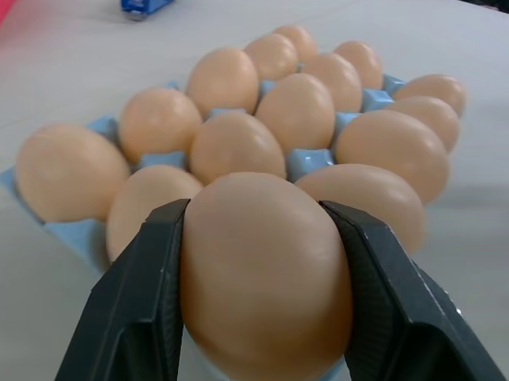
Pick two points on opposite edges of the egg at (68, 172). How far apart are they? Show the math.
True span ~ 3.8 cm
Edge pixels: (42, 220), (91, 131)
Span in the image = sqrt((91 - 42)**2 + (220 - 131)**2) = 102 px
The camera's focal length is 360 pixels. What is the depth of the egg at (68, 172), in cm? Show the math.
Distance from the camera = focal length * true span / span in the image = 360 * 3.8 / 102 = 13.4 cm
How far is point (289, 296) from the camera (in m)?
0.07
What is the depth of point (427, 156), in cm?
14.8
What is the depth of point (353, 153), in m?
0.16
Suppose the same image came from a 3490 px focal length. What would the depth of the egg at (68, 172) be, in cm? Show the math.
Distance from the camera = focal length * true span / span in the image = 3490 * 3.8 / 102 = 130.0 cm
